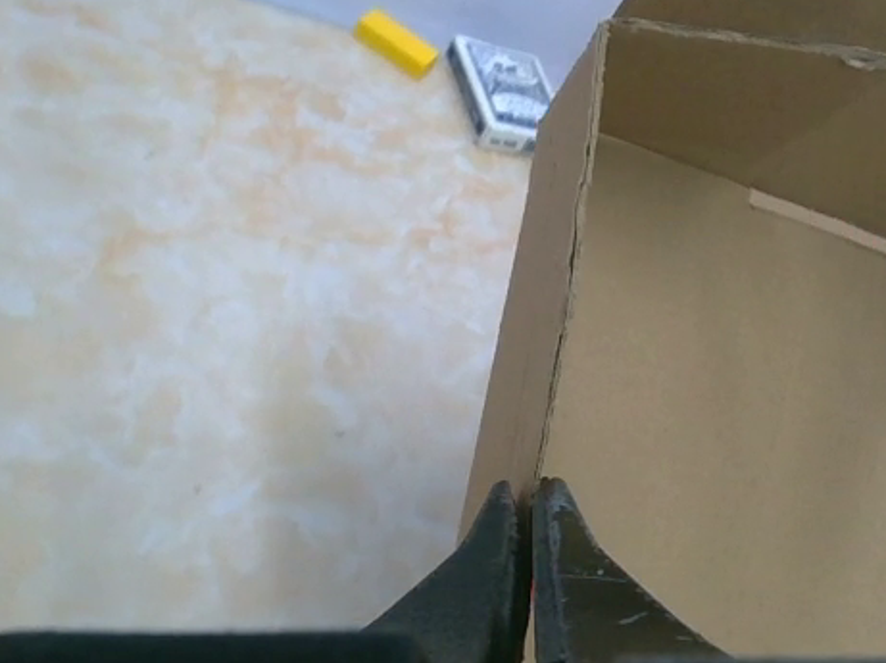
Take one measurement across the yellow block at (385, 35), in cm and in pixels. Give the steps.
Real span ~ 5.3 cm
Edge pixels: (360, 19), (430, 66)
Span in pixels = sqrt((430 - 360)**2 + (66 - 19)**2) = 84 px
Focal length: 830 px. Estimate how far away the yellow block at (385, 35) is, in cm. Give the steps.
Depth = focal length * real span / span in pixels = 830 * 5.3 / 84 = 52.4 cm
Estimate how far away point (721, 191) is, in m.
0.219
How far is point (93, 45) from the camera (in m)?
0.414
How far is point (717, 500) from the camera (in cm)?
21.8
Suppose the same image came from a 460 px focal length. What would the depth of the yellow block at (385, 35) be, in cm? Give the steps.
Depth = focal length * real span / span in pixels = 460 * 5.3 / 84 = 29.0 cm
